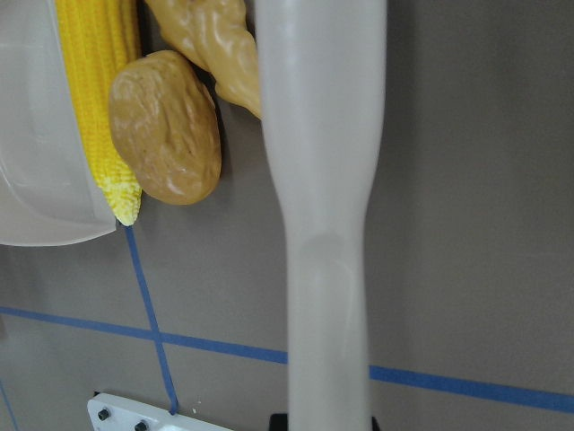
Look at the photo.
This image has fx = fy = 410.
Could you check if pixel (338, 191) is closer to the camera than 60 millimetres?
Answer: no
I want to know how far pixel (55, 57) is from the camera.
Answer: 339 millimetres
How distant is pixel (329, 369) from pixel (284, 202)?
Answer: 51 millimetres
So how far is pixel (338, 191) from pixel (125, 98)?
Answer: 167 millimetres
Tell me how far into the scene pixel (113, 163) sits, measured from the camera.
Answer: 282 millimetres
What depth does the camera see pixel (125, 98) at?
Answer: 237 millimetres
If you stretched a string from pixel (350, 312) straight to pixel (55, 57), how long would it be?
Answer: 341 millimetres
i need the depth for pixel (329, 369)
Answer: 118 millimetres
